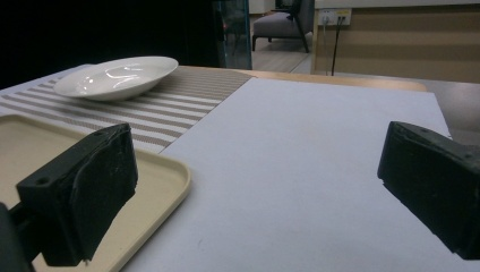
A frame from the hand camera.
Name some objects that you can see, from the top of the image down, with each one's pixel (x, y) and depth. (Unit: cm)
white power outlet: [331, 16], 136.0 cm
gray chair: [297, 22], 306.5 cm
white plate: [120, 78], 50.4 cm
striped placemat: [159, 116], 36.1 cm
beige tray: [26, 144], 31.6 cm

